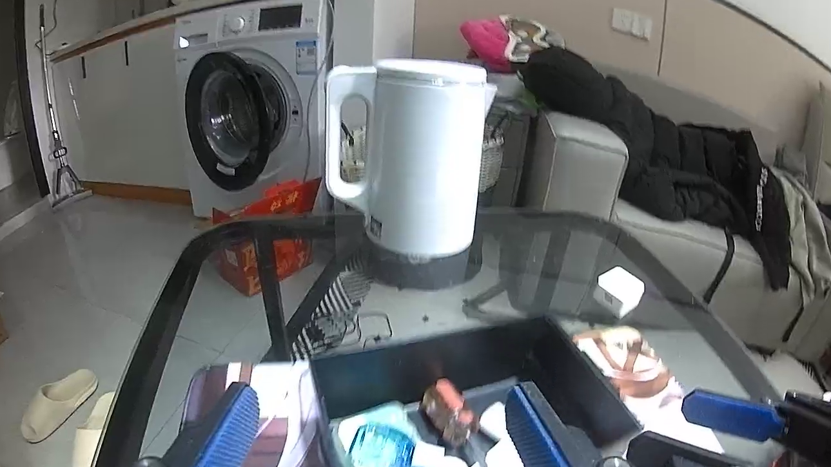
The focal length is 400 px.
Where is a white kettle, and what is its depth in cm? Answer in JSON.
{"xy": [418, 156], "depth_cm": 42.2}
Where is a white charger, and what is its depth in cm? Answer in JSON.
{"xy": [619, 291], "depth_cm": 39.5}
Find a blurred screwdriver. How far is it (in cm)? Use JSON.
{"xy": [448, 414], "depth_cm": 25.9}
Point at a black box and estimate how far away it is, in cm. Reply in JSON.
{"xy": [450, 362], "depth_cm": 27.0}
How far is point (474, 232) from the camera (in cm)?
54.1
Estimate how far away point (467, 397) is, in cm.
29.4
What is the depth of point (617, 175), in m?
0.781
